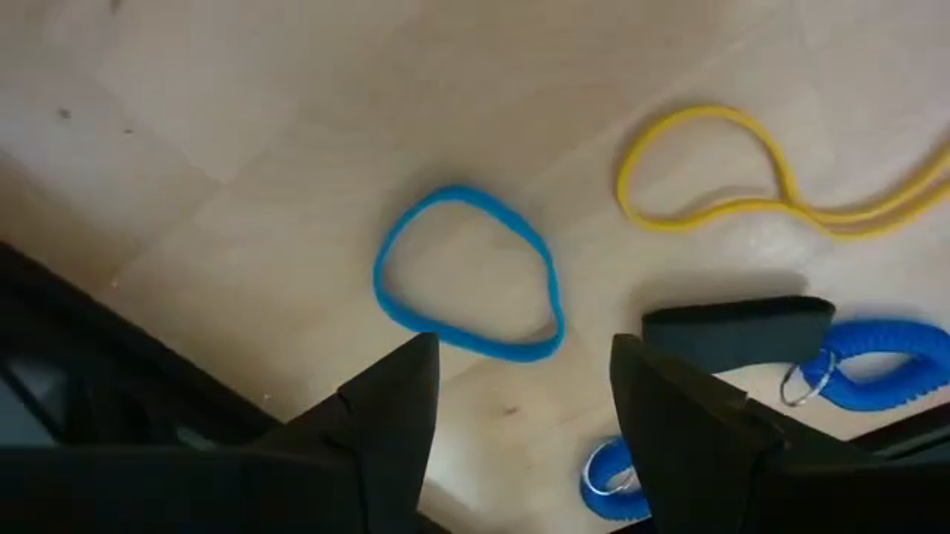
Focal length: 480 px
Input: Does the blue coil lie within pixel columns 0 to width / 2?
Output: No.
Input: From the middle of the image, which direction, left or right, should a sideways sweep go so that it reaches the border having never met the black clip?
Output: Left.
